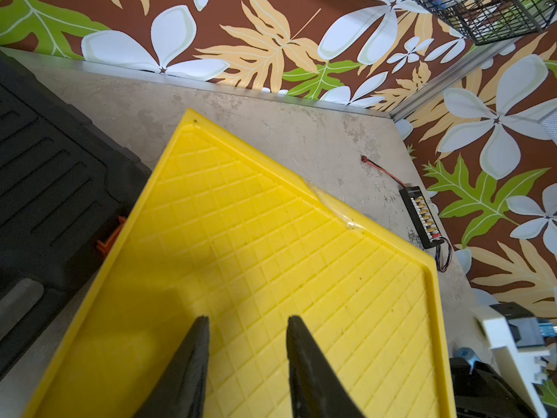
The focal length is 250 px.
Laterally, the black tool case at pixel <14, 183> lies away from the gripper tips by 19.1 centimetres to the left.
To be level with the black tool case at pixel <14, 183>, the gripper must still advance 12.0 centimetres.
